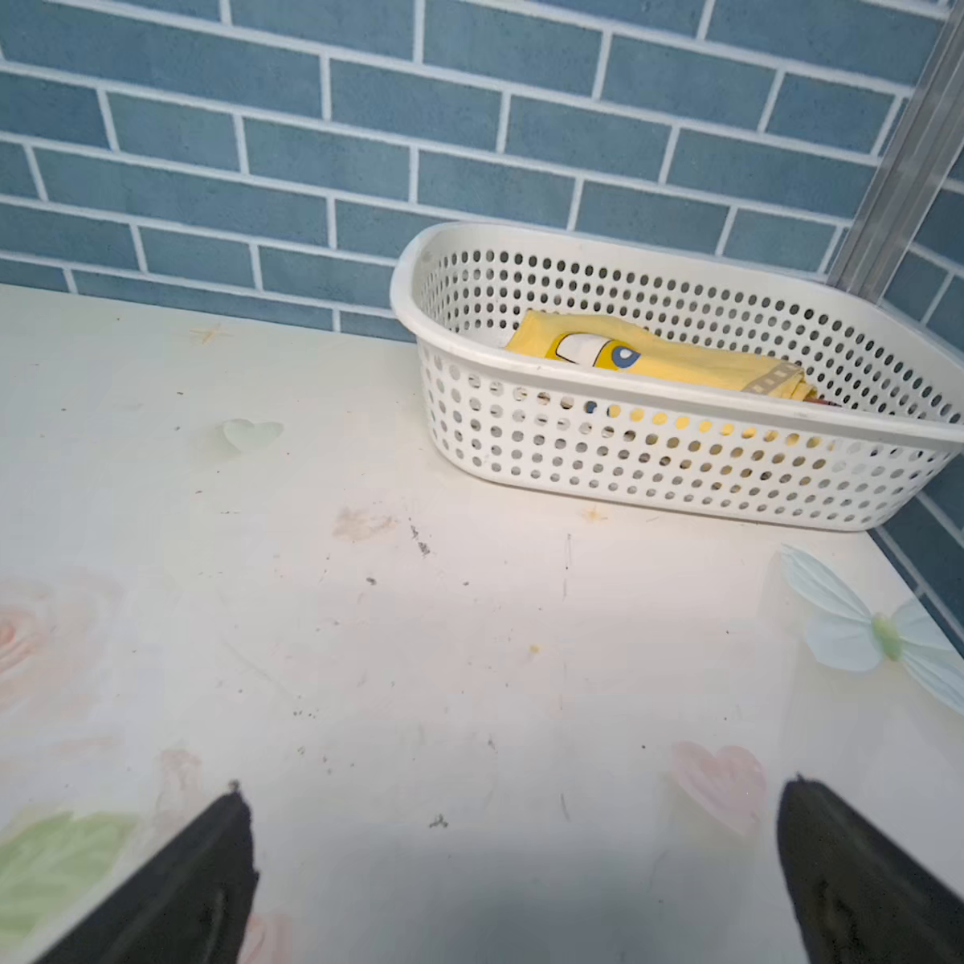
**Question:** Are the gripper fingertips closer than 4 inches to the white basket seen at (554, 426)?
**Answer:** no

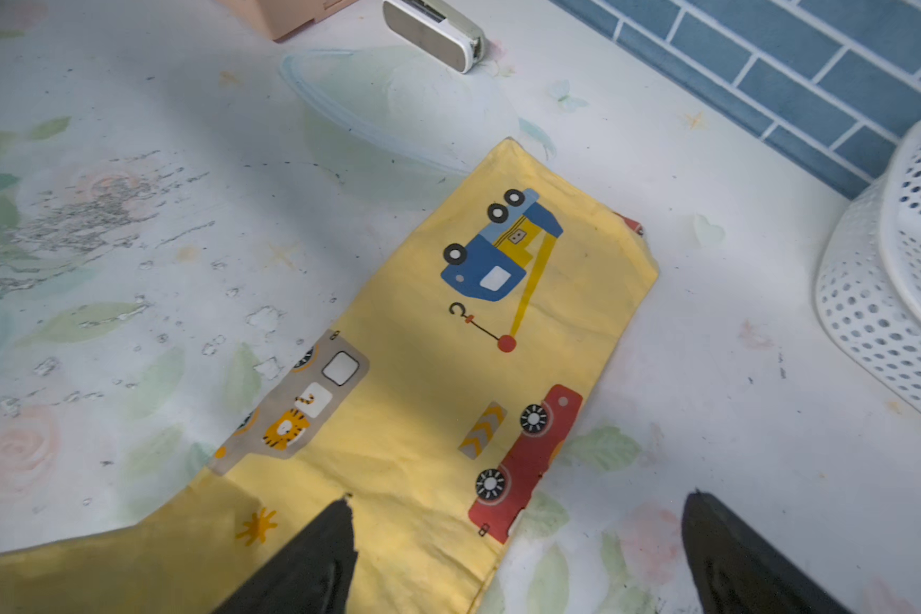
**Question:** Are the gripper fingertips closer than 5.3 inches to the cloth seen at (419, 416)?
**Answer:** no

